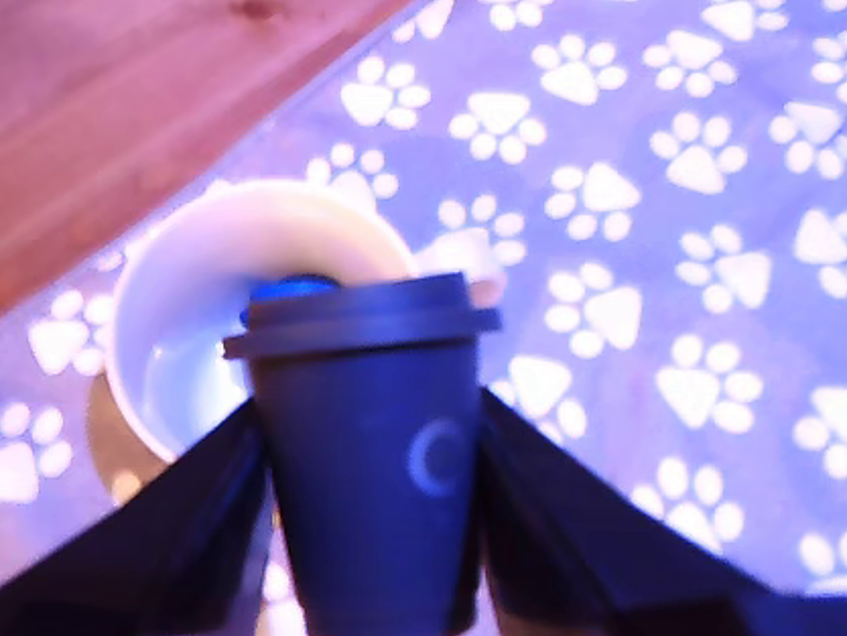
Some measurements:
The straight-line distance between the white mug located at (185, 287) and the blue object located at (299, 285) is 3.5 cm.
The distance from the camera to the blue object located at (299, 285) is 27.7 cm.
